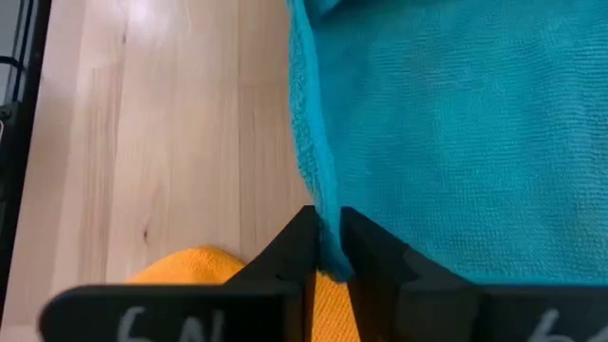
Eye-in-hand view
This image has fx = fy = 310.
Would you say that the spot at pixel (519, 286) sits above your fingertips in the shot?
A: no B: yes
A
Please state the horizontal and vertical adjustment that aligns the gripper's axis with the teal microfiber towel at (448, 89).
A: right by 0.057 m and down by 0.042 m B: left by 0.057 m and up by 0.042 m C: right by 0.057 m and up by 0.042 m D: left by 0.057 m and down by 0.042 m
C
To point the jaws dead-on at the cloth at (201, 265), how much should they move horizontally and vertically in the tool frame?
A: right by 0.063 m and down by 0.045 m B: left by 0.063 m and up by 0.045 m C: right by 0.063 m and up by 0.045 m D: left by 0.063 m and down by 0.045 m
D
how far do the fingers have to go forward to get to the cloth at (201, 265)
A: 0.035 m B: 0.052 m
A
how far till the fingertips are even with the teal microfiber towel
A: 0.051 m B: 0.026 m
A
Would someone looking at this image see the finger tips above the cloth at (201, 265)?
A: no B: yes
B
